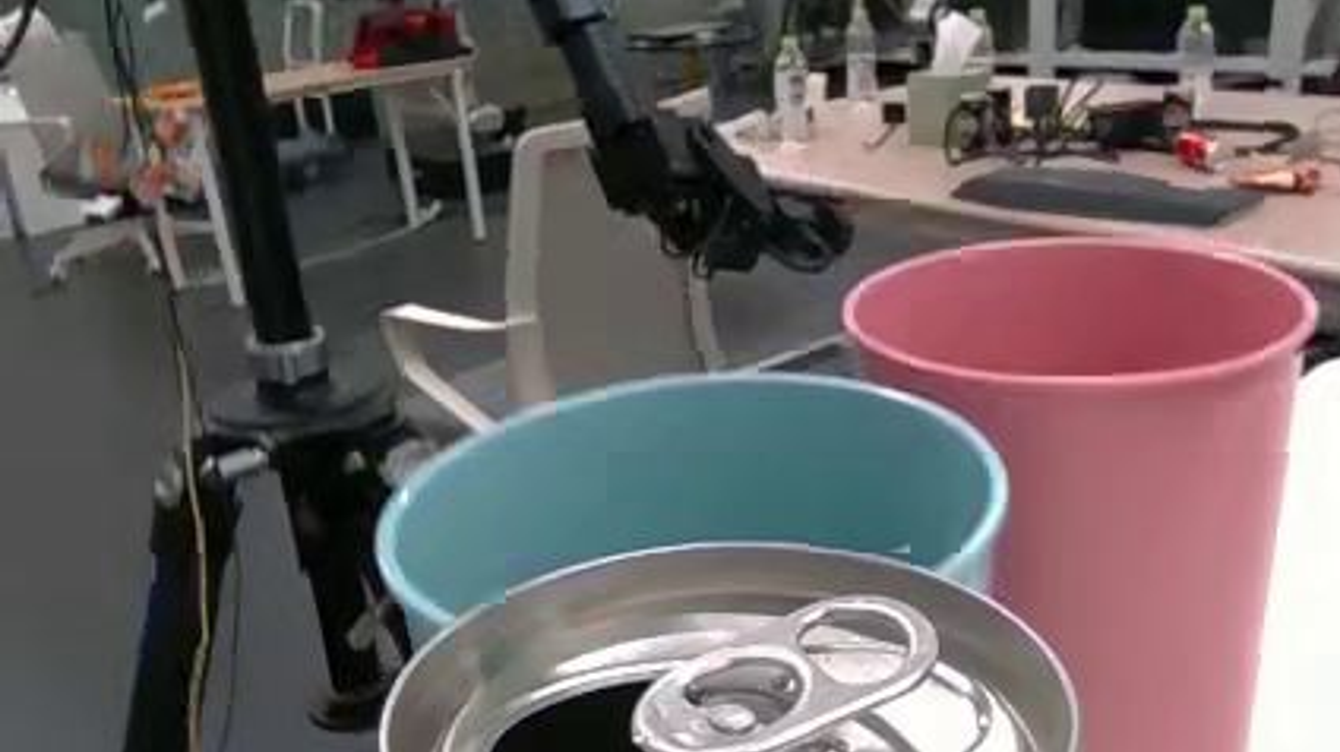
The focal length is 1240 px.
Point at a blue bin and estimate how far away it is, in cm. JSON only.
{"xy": [700, 503], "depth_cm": 40.5}
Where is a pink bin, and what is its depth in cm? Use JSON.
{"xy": [1091, 516], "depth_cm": 39.3}
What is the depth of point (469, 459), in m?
0.365
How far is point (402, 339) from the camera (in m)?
2.016
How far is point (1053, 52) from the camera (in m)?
7.471
